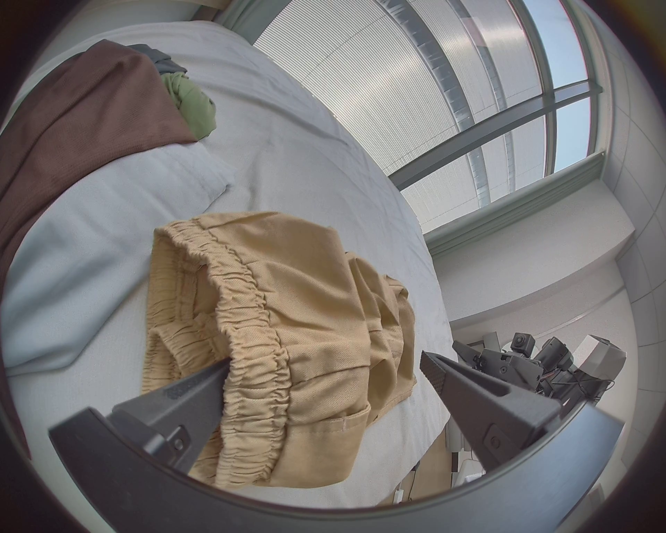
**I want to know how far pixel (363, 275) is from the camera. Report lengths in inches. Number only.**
8.2

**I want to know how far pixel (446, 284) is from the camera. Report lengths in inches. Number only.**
71.0

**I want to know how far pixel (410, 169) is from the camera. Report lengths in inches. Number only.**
49.2

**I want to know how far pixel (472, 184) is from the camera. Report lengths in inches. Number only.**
49.8

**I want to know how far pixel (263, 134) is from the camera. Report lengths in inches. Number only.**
11.1

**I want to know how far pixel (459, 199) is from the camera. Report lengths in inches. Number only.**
55.7

